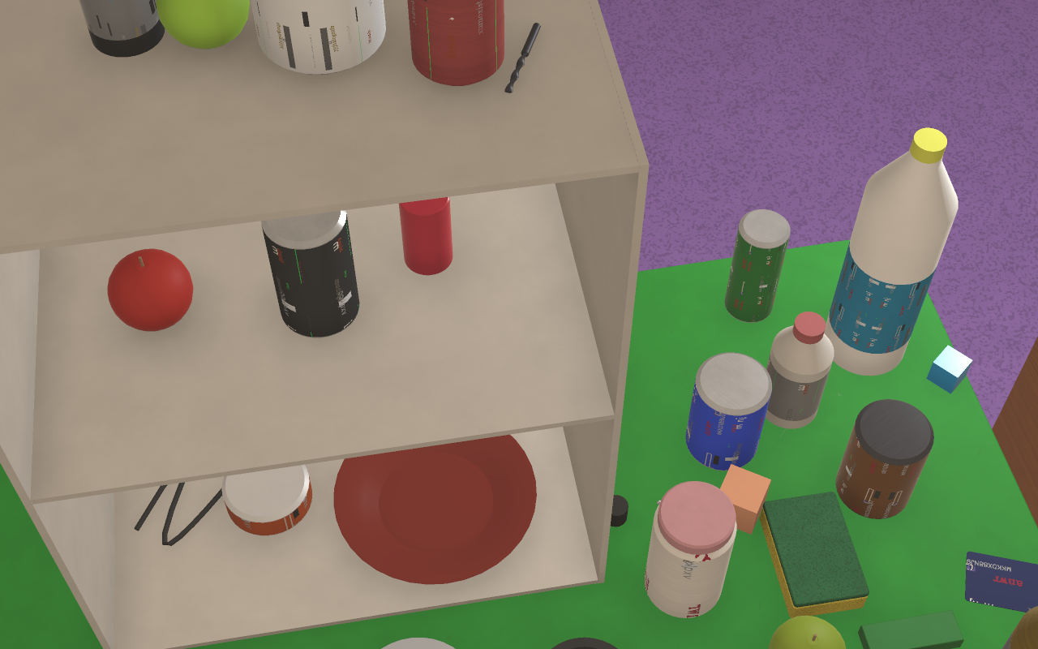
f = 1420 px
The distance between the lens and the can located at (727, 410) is 1.35 m.
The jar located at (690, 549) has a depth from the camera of 1.24 m.
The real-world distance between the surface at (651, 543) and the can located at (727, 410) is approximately 0.15 m.
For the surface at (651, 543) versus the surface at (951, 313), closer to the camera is the surface at (651, 543).
